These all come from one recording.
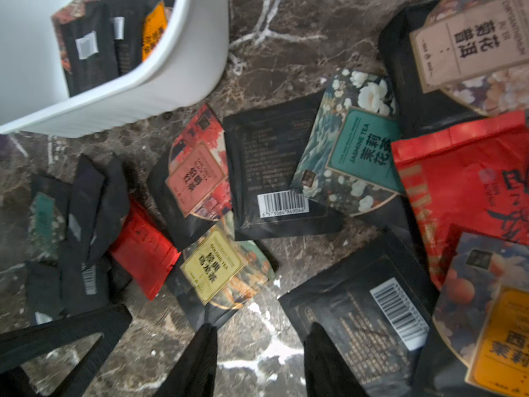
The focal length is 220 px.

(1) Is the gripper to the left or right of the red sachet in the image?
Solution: right
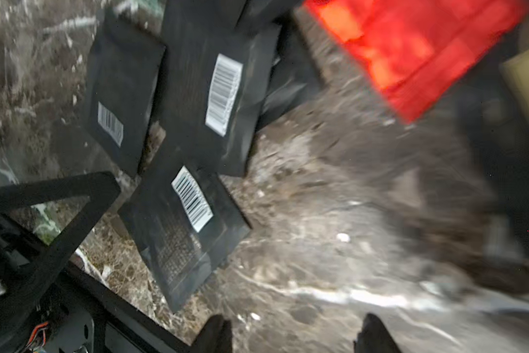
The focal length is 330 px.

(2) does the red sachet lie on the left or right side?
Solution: right
